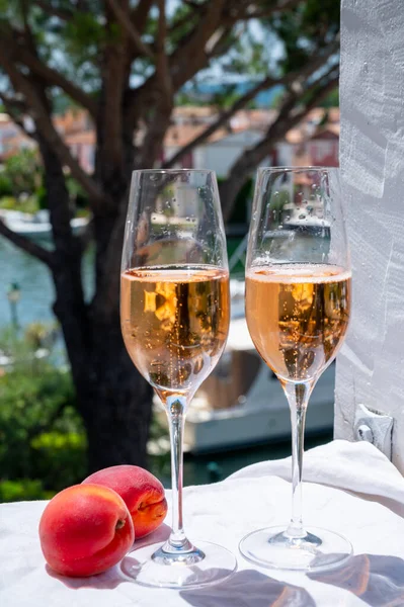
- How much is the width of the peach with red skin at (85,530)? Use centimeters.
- 5.3 centimetres
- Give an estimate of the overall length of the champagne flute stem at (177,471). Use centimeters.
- 8.6 centimetres
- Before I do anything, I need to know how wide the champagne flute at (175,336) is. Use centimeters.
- 5.7 centimetres
